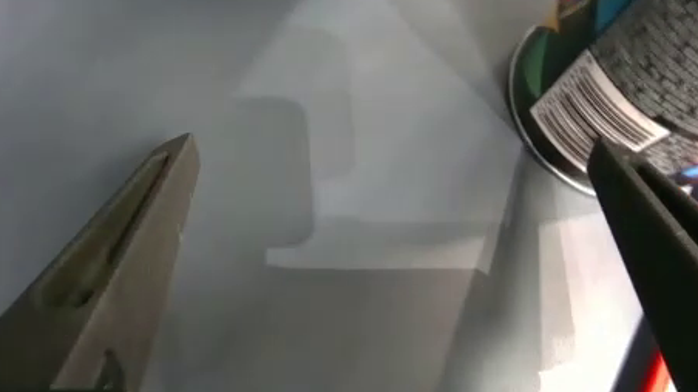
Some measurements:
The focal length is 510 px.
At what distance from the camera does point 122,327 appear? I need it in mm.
approx. 85 millimetres
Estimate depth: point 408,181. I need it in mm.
approx. 148 millimetres
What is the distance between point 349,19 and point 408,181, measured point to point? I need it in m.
approx. 0.058 metres
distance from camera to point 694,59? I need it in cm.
approx. 8.9 centimetres
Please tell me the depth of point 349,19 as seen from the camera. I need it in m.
approx. 0.163 metres
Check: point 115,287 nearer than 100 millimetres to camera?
yep
